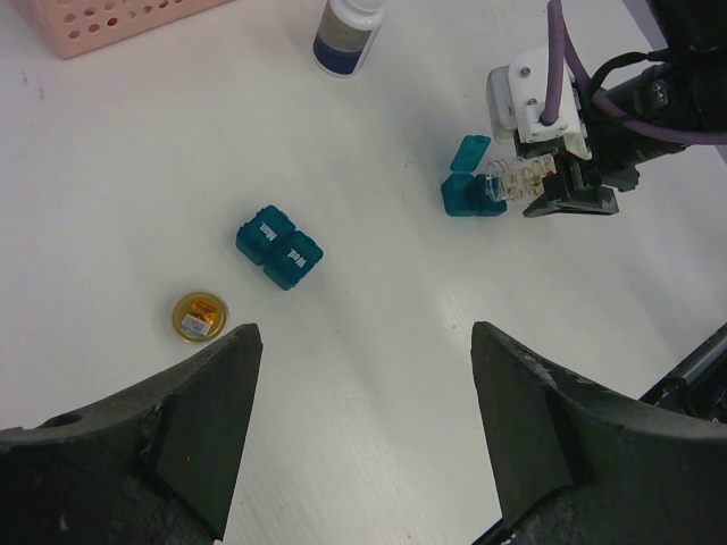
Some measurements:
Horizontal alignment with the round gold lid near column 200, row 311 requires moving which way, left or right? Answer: left
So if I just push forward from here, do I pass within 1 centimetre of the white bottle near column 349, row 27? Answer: no
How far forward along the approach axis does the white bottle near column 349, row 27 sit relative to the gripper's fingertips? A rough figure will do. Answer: 32 centimetres
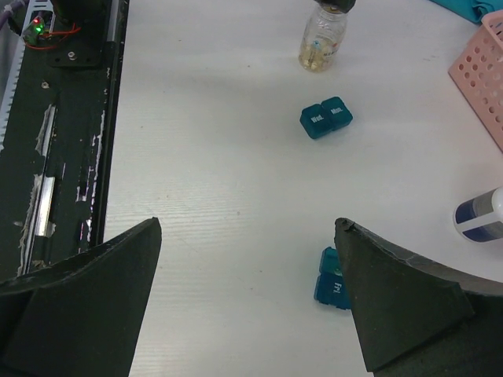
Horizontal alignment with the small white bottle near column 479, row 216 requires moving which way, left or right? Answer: right
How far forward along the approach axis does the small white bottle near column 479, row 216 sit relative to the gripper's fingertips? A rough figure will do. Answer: 10 centimetres
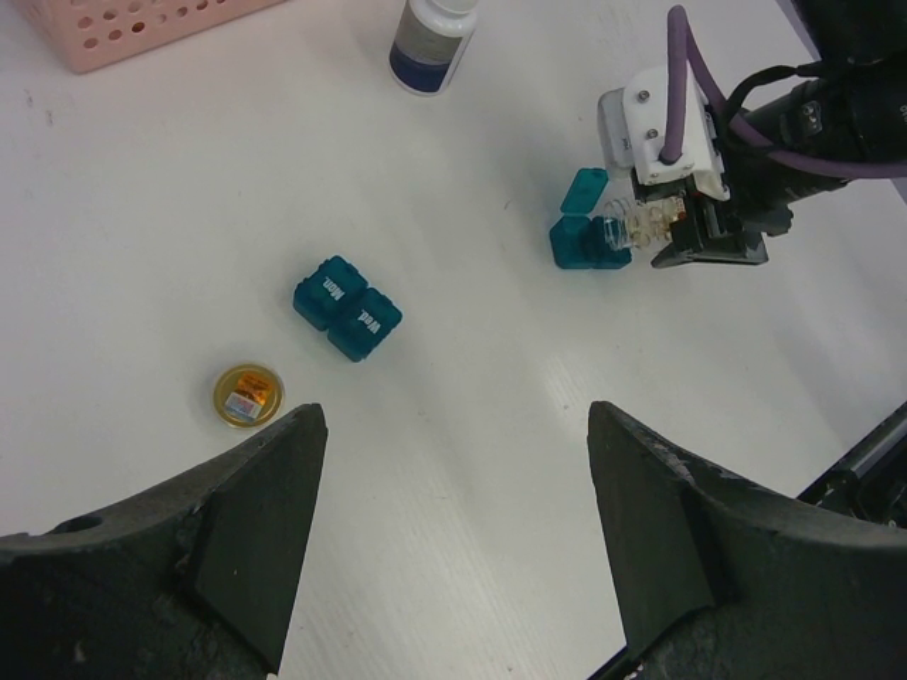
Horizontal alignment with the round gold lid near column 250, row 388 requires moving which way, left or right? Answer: left
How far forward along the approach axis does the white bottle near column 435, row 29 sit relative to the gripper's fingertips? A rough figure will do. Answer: 32 centimetres
